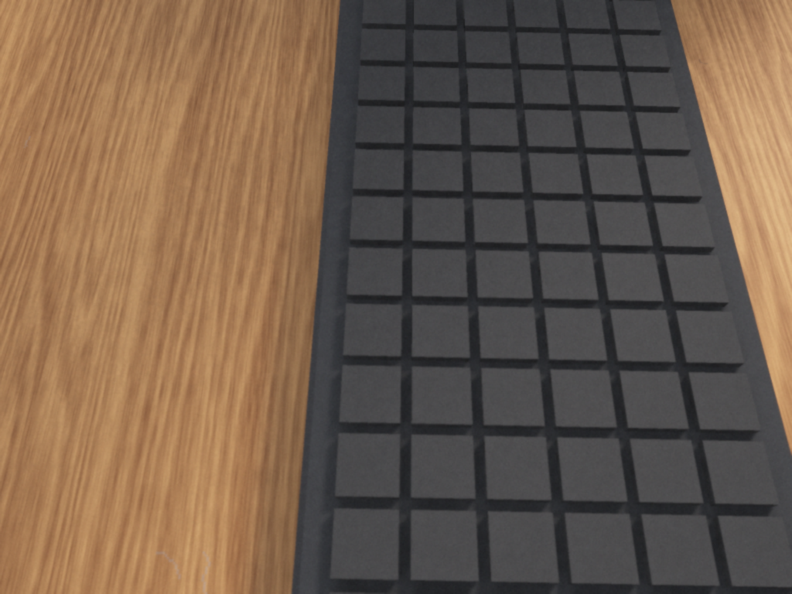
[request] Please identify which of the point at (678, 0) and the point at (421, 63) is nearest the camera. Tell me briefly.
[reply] Going with the point at (421, 63).
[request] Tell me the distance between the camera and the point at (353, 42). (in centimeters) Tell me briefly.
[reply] Close to 25 cm.
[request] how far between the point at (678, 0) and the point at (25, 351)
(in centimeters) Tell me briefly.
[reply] Roughly 28 cm in a straight line.
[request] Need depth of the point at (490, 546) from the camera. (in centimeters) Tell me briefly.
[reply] It's roughly 16 cm from the lens.
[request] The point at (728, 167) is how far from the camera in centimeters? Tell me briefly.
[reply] It's 24 cm away.
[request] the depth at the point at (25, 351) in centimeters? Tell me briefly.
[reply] That's 20 cm.
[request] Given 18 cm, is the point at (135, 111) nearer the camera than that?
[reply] nope
